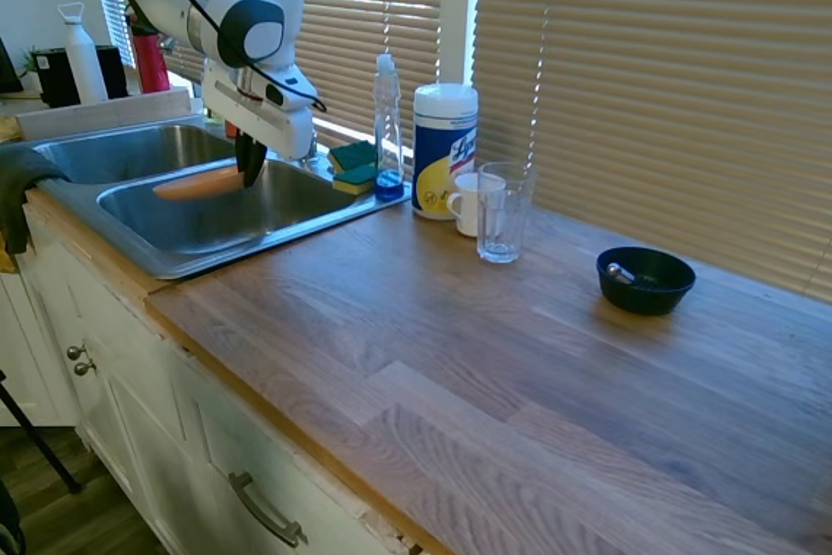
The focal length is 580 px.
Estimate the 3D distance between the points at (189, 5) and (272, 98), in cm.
15.9
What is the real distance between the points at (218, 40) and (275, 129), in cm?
17.7
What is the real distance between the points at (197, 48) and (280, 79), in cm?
12.5
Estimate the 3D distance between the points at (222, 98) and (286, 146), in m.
0.14
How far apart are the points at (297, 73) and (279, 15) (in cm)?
11.8
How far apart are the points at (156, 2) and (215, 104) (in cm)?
21.2
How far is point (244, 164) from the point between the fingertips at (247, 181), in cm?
3.8
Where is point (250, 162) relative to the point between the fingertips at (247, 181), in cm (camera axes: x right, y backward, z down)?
1.5, 4.0, -2.2
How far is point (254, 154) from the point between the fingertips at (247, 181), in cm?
6.9
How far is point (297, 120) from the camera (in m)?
0.83
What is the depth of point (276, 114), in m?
0.84
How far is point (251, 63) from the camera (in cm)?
72.8
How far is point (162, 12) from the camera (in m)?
0.70
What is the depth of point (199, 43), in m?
0.71
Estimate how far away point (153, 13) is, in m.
0.71
